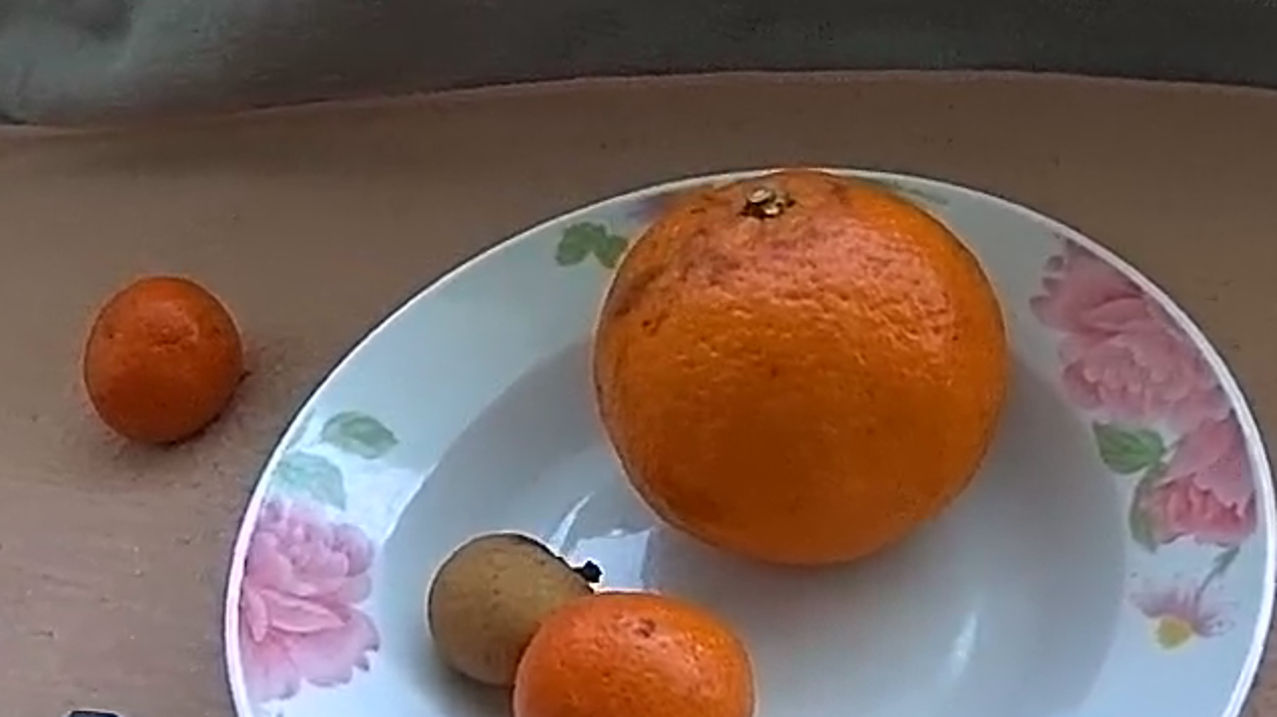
To make the mandarin at pixel <794, 357> bump the small brown fruit at pixel <494, 581> by a sideways shove, should the shove go rightward or leftward, as the camera sees it?
Leftward.
When the wrist drifts left in the image from above the small brown fruit at pixel <494, 581>, is it going away from or toward the mandarin at pixel <794, 357>?
Away from.
For a loop over y counting down from height-1 in top-left-origin pixel coordinates, which is reached first, the small brown fruit at pixel <494, 581> or the mandarin at pixel <794, 357>?
The small brown fruit.
Compared with the spot now at the image centre, does the floral plate at pixel <1107, 573> slip out of the picture later or earlier when the camera turns right?
Later.
Which side of the frame, left or right, is free of the floral plate at pixel <1107, 573>?
Left.
